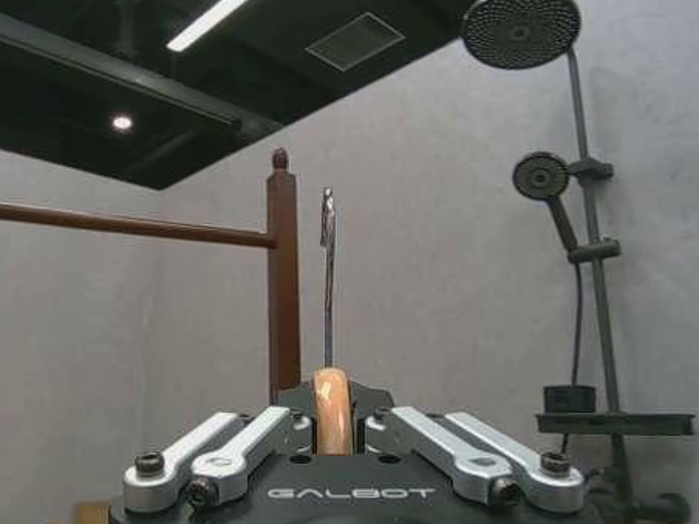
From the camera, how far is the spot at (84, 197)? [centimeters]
261.1
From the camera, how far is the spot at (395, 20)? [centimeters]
419.5
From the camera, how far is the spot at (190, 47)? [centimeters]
454.4
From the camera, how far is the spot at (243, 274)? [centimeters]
234.0
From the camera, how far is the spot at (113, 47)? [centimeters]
479.4
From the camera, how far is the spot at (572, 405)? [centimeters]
129.9
